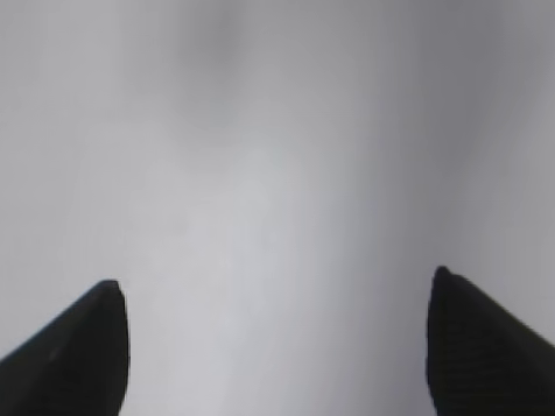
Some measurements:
The spot at pixel (548, 332) sits 26.0 centimetres from the camera.
The camera depth at the spot at pixel (23, 206) is 24.0 centimetres.
In camera coordinates, the spot at pixel (351, 197) has a depth of 24.1 centimetres.
The spot at pixel (411, 79) appears at a camera distance of 22.7 centimetres.
In this image, the depth of the spot at pixel (549, 307) is roughly 25.6 centimetres.
In camera coordinates, the spot at pixel (13, 42) has a depth of 22.1 centimetres.
The distance between the lens and the spot at pixel (28, 40) is 22.1 centimetres.
